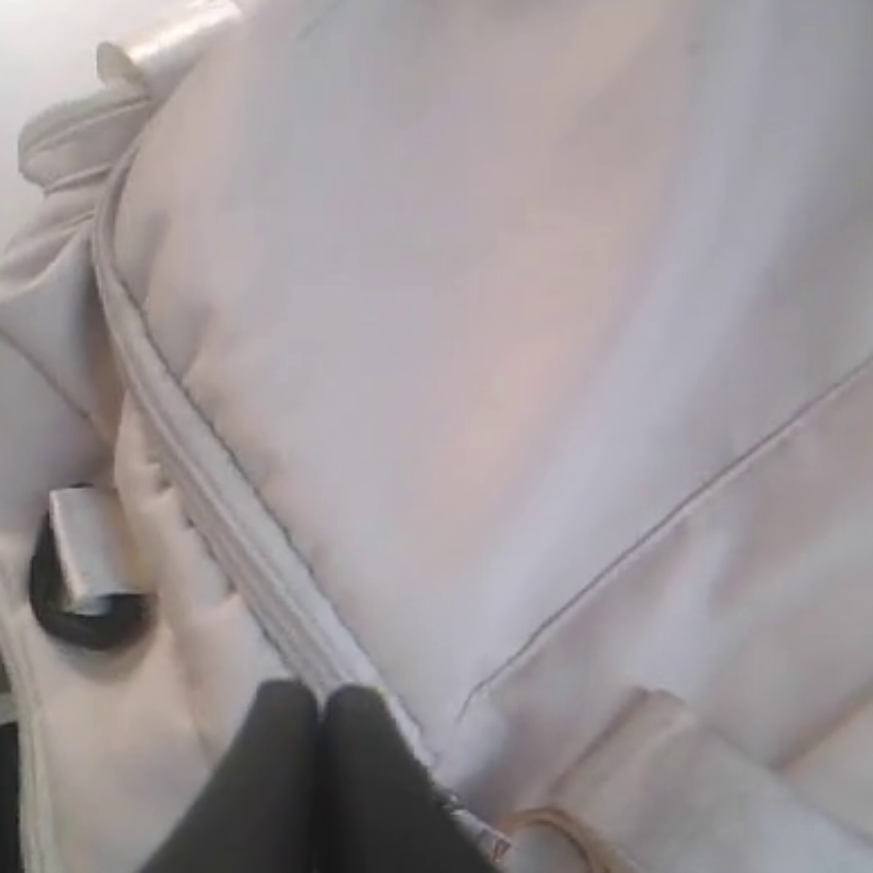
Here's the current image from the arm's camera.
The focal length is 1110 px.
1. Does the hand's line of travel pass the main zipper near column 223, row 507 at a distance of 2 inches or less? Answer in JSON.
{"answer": true}
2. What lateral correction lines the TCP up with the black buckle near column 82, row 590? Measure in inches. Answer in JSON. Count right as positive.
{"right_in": -2.3}
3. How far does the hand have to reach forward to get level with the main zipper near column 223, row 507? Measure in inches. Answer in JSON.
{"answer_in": 5.4}
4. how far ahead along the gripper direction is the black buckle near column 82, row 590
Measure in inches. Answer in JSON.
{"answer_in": 5.8}
